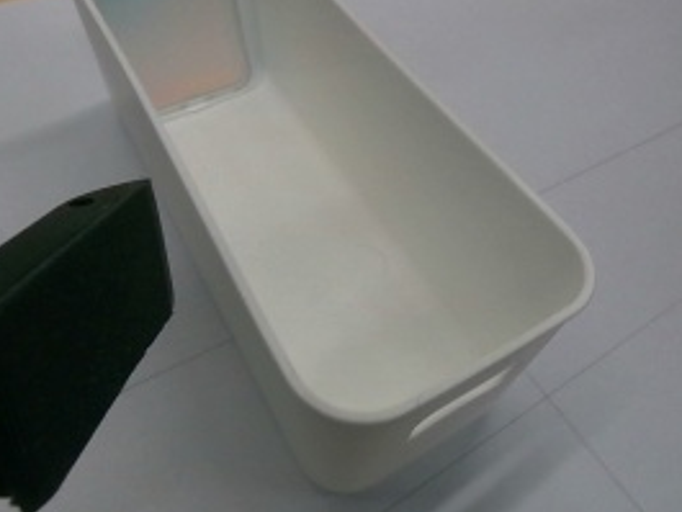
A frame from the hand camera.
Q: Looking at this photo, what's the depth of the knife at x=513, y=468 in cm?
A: Not found
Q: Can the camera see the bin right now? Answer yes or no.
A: Yes
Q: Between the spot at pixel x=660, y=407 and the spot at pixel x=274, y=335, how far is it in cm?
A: 18.7
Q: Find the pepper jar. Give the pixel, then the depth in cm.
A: Not in view
